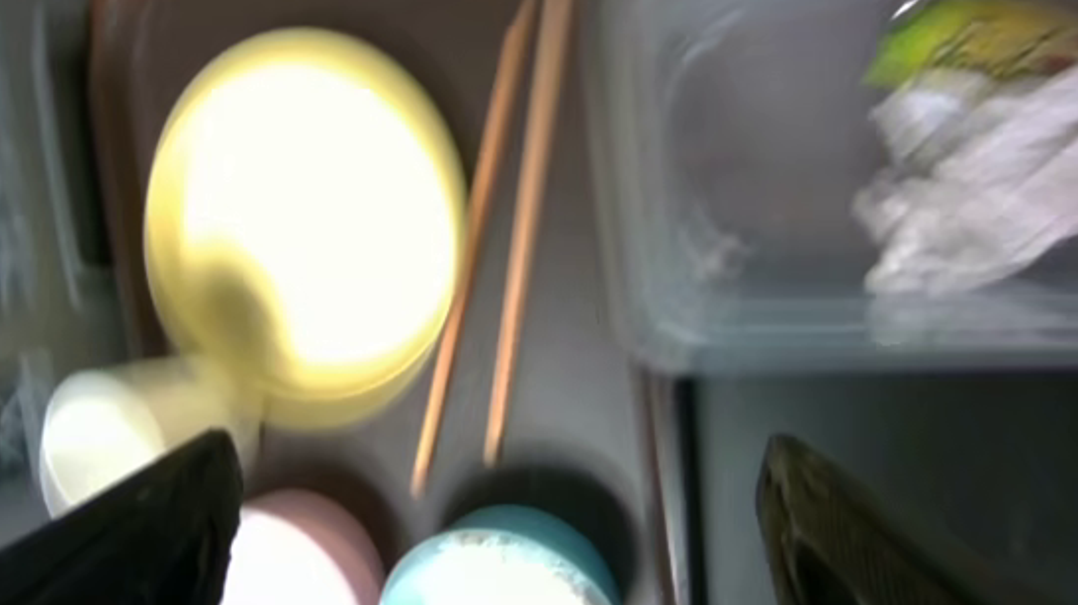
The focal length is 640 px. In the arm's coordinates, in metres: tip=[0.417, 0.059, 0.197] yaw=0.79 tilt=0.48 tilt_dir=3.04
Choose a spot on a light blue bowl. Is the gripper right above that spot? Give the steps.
Light blue bowl: at (529, 532)
Spot straight below the gripper: (632, 304)
Offset right in the picture ≈ -0.042 m
Offset up in the picture ≈ -0.104 m
Picture right, in the arm's axes = (cos(yaw), sin(yaw)) = (cos(0.79), sin(0.79)) = (0.704, 0.710)
Picture up, in the arm's axes = (-sin(yaw), cos(yaw)) = (-0.710, 0.704)
Move = offset right × picture right + offset up × picture up = -0.042 × (0.704, 0.710) + (-0.104) × (-0.710, 0.704) = (0.044, -0.103) m
Target = tip + move = (0.417, 0.059) + (0.044, -0.103) = (0.461, -0.044) m
Length of the move = √(0.044² + (-0.103)²) = 0.112 m
Lined up (within 0.02 m)? 0.112 ≥ 0.02, so no
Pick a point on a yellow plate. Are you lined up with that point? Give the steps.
Yellow plate: at (305, 216)
Spot straight below the gripper: (632, 304)
Offset right in the picture ≈ -0.165 m
Offset up in the picture ≈ 0.038 m
Picture right, in the arm's axes = (cos(yaw), sin(yaw)) = (cos(0.79), sin(0.79)) = (0.704, 0.710)
Picture up, in the arm's axes = (-sin(yaw), cos(yaw)) = (-0.710, 0.704)
Move = offset right × picture right + offset up × picture up = -0.165 × (0.704, 0.710) + 0.038 × (-0.710, 0.704) = (-0.143, -0.090) m
Target = tip + move = (0.417, 0.059) + (-0.143, -0.090) = (0.274, -0.031) m
Length of the move = √((-0.143)² + (-0.090)²) = 0.169 m
Lined up (within 0.02 m)? 0.169 ≥ 0.02, so no
